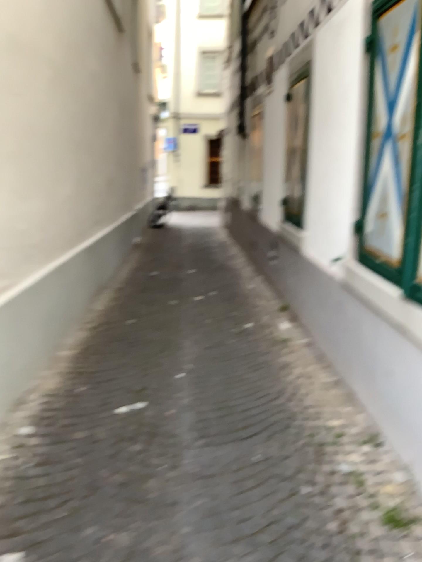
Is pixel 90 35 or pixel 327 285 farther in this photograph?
pixel 90 35

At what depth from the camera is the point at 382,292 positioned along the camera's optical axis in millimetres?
2504

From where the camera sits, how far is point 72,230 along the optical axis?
14.2 feet

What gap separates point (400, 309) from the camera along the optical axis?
2.30 metres

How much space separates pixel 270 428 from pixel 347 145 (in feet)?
6.06

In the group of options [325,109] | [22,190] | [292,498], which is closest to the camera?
[292,498]

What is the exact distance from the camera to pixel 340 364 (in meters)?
3.24

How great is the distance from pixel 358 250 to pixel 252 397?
1.18 metres

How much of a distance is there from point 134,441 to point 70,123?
9.31 ft

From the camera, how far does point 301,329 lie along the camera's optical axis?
14.7ft

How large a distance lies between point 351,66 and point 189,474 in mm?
2582

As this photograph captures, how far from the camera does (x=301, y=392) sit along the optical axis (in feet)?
10.5

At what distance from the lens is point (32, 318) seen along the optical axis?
322cm

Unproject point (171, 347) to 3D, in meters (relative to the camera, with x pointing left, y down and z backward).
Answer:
(0.35, 0.58, -4.07)

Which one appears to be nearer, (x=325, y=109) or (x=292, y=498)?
(x=292, y=498)

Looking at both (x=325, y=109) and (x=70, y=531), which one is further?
(x=325, y=109)

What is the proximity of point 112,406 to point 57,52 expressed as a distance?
2718mm

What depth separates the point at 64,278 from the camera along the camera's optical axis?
13.0ft

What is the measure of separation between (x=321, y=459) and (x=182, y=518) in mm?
802

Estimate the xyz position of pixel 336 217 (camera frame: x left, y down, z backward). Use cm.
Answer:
(-87, -43, -332)

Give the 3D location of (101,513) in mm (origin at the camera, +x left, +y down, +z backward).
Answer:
(480, 1016, -2057)

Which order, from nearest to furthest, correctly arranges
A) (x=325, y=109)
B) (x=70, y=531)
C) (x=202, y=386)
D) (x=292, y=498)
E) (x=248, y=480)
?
(x=70, y=531), (x=292, y=498), (x=248, y=480), (x=202, y=386), (x=325, y=109)

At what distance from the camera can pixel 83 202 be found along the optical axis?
15.4ft
